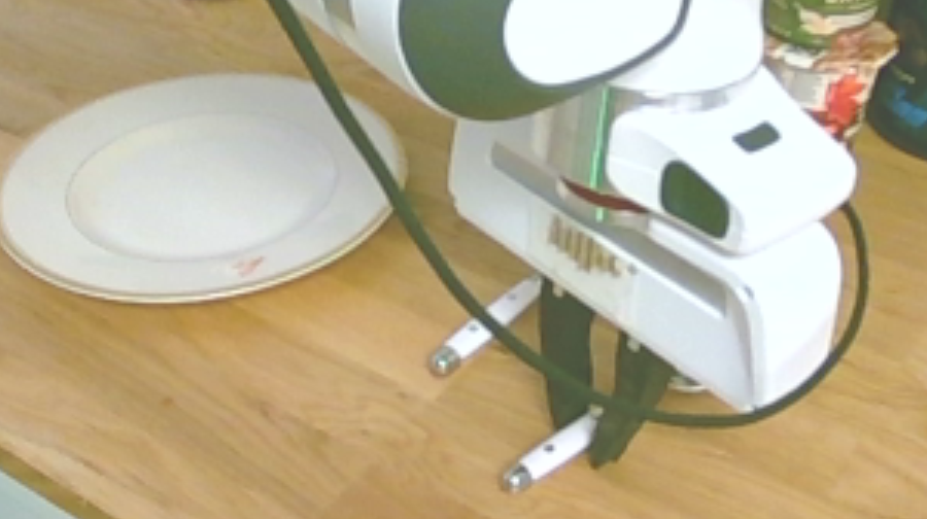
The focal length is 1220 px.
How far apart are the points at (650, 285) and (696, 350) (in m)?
0.032
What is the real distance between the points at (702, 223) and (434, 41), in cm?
13.5
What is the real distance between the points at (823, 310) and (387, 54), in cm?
19.9
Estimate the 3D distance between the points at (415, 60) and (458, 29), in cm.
1.8
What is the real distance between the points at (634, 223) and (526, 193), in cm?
6.4
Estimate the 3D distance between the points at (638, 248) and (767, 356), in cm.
7.4
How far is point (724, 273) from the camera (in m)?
0.461
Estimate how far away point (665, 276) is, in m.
0.489
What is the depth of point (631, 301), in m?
0.511
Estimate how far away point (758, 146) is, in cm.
44.6
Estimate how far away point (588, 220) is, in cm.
51.7
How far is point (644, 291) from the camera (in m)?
0.503
